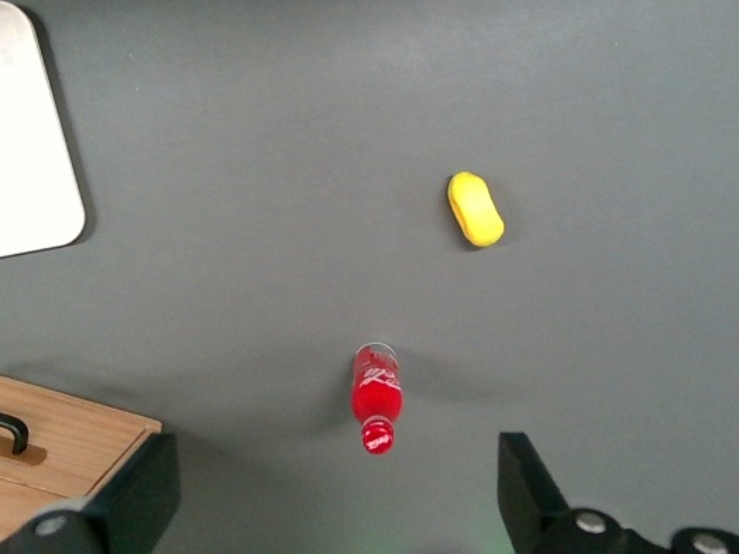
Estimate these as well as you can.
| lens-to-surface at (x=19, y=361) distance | 65.3 centimetres |
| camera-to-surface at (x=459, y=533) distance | 71.8 centimetres |
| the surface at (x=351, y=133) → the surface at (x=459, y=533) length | 52.7 centimetres |
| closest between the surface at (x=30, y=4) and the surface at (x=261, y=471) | the surface at (x=30, y=4) |
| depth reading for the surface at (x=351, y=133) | 60.7 centimetres |
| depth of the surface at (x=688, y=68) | 60.3 centimetres |
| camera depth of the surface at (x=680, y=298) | 65.9 centimetres |
